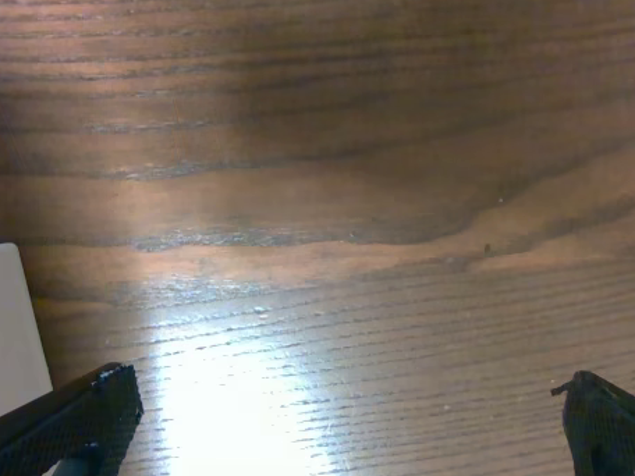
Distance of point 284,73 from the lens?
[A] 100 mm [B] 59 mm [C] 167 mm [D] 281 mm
C
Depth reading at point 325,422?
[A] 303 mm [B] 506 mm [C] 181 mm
C
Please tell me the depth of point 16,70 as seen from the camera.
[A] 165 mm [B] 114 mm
A
